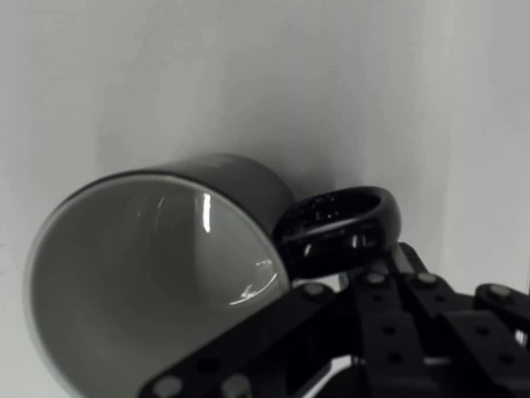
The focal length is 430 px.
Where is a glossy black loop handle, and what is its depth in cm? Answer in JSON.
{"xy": [338, 227], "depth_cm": 14.8}
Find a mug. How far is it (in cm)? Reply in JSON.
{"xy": [156, 266], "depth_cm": 21.4}
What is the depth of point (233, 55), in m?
0.205
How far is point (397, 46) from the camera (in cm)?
19.8
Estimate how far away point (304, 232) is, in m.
0.149
